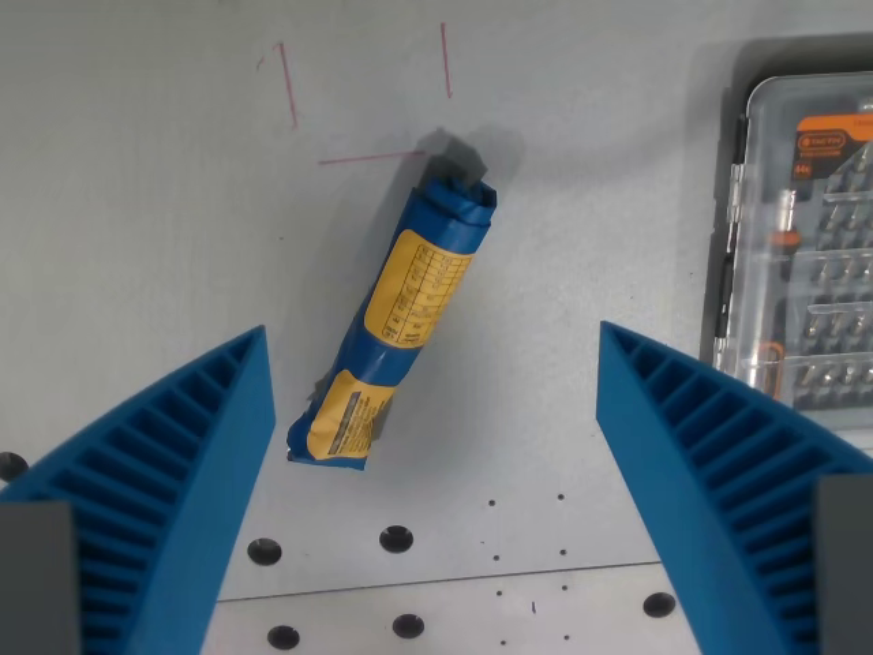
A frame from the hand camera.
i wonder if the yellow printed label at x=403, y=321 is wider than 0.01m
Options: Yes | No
Yes
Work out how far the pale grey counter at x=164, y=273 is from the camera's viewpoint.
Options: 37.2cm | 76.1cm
37.2cm
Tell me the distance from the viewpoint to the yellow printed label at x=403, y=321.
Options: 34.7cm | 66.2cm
34.7cm
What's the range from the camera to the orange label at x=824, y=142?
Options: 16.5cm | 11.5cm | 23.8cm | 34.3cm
34.3cm
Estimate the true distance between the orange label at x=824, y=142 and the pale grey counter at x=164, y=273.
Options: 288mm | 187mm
288mm
